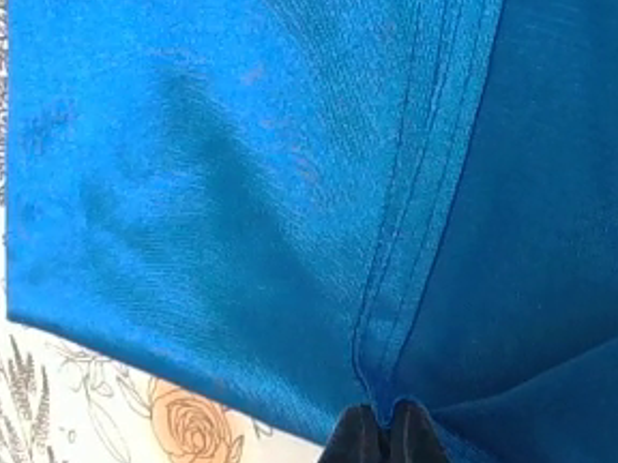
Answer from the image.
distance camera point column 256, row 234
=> It's roughly 18.5 centimeters from the lens.
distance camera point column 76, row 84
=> It's roughly 20.8 centimeters from the lens.
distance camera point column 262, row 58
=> It's roughly 17.6 centimeters from the lens.
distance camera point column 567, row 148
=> It's roughly 14.2 centimeters from the lens.
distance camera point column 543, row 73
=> It's roughly 14.2 centimeters from the lens.
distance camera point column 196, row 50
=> It's roughly 18.4 centimeters from the lens.
